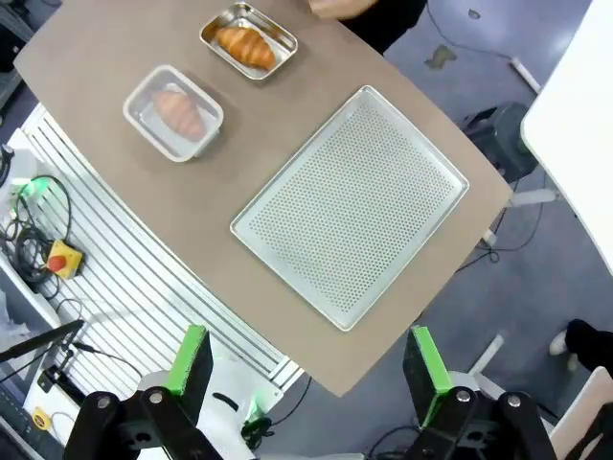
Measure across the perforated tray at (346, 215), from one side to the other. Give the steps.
Real size ≈ 30.8 cm
Edges: (296, 154), (410, 260)
Size in the image = √((410 − 296)² + (260 − 154)²) = 156 px
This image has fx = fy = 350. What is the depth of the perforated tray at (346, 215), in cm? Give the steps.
Depth = focal length × real size ÷ size in the image = 350 × 30.8 ÷ 156 = 69.1 cm
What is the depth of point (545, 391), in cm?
165.3
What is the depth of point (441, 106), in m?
1.603
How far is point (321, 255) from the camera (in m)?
0.664
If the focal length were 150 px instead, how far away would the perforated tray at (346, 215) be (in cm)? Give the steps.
Depth = focal length × real size ÷ size in the image = 150 × 30.8 ÷ 156 = 29.6 cm
